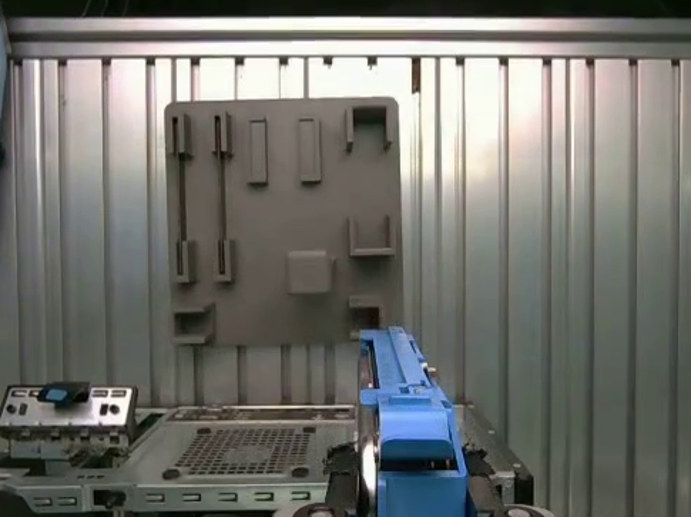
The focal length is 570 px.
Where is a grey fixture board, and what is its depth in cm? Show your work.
Pixel: (285, 187)
Opposite edges: (281, 100), (288, 344)
Size in pixels = √((288 − 281)² + (344 − 100)²) = 244 px
True size ≈ 21.7 cm
Distance from the camera = focal length × true size / size in pixels = 570 × 21.7 / 244 = 50.7 cm
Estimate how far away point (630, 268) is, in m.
0.519
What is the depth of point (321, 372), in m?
0.513
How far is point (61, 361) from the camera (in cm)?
51.0
